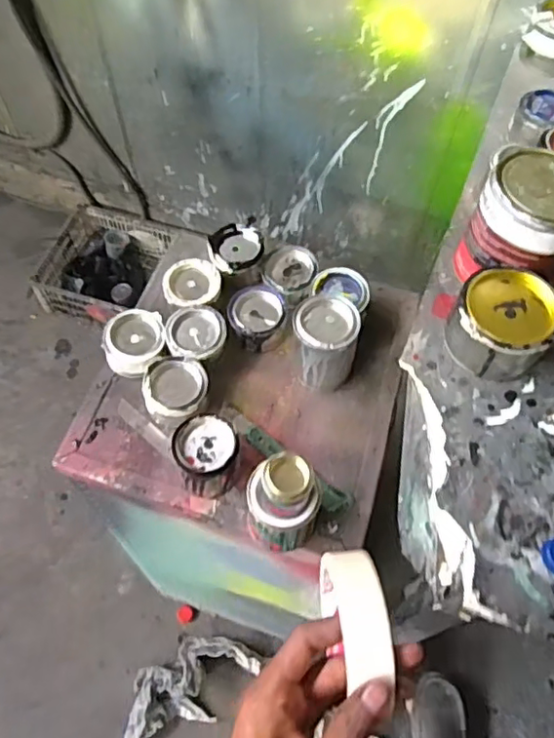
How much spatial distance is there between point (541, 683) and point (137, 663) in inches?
34.31

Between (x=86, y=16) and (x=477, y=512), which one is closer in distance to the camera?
(x=477, y=512)

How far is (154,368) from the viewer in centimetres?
70.0

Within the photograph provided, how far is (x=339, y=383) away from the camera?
2.369 ft

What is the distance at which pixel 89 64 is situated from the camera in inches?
52.62

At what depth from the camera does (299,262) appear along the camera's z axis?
0.776 meters

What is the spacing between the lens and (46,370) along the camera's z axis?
1.665 metres

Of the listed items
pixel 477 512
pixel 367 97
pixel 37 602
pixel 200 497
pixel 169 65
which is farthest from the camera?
pixel 37 602

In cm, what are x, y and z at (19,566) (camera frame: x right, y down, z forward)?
(-61.0, 46.3, 143.6)

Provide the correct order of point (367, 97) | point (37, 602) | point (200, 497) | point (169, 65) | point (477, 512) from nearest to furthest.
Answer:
point (477, 512)
point (200, 497)
point (367, 97)
point (169, 65)
point (37, 602)

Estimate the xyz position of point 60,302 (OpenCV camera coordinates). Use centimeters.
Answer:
(-63.9, -19.9, 173.4)

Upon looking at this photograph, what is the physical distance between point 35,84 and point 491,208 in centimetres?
134.9

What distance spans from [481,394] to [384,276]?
1.026 meters

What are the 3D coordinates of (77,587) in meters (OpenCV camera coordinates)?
(-0.460, 0.497, 1.406)

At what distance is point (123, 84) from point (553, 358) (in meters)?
1.166

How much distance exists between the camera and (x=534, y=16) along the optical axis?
84.9cm

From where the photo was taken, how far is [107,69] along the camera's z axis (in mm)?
1324

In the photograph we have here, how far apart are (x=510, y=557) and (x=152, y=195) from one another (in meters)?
1.438

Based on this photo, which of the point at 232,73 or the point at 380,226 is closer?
the point at 232,73

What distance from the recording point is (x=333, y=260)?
1.602 metres

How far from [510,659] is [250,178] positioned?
1.262 m

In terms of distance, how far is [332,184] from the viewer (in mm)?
1388
